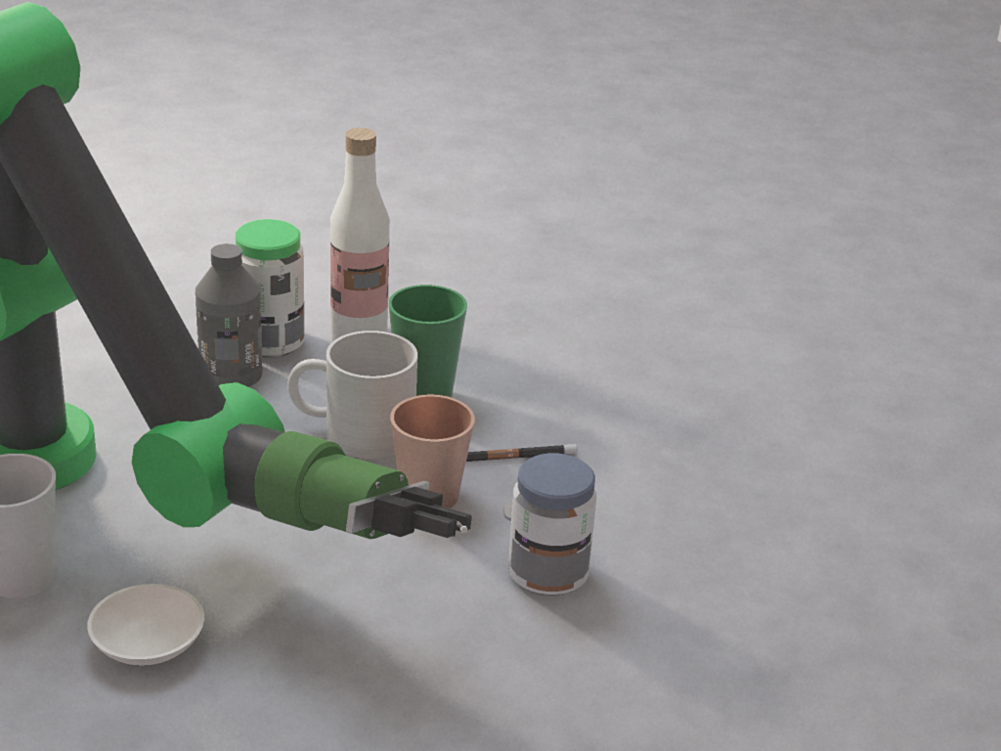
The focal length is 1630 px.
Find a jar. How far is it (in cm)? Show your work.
Location: (552, 524)
Opposite edges: (545, 595), (559, 453)
Size in the image = √((559 - 545)² + (595 - 453)²) = 143 px
True size ≈ 11.9 cm
Distance = focal length × true size / size in the image = 1630 × 11.9 / 143 = 135.6 cm
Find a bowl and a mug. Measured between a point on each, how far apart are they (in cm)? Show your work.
Bowl: pixel (146, 624), depth ≈ 131.1 cm
Mug: pixel (362, 396), depth ≈ 149.4 cm
Gap across the image ≈ 24.0 cm
Depth gap = 149.4 - 131.1 = 18.3 cm
Total distance = √(gap across the image² + depth gap²) = √(24.0² + 18.3²) = 30.2 cm
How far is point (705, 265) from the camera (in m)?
1.900
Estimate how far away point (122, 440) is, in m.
1.534
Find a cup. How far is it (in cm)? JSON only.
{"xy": [433, 335], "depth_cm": 154.2}
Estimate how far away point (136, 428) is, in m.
1.552
